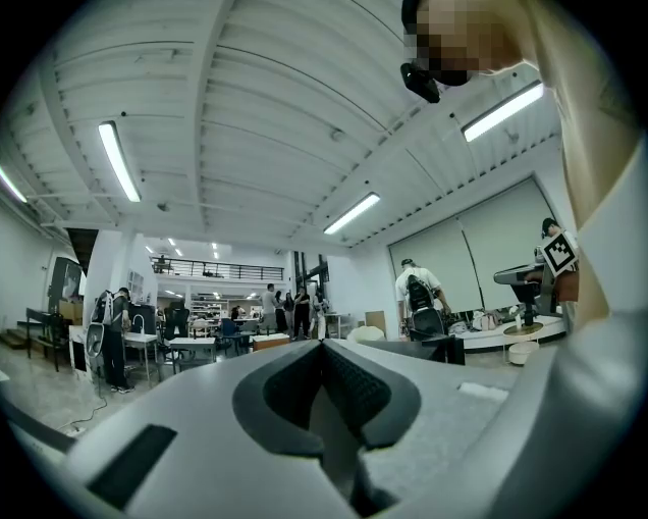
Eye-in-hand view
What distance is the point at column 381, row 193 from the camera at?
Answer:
Approximately 227.3 centimeters
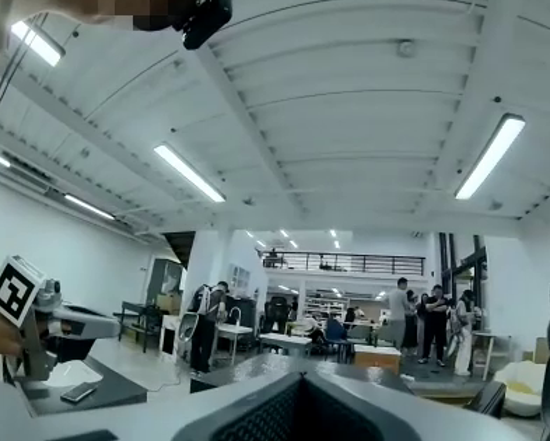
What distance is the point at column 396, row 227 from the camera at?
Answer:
Approximately 277.7 centimeters
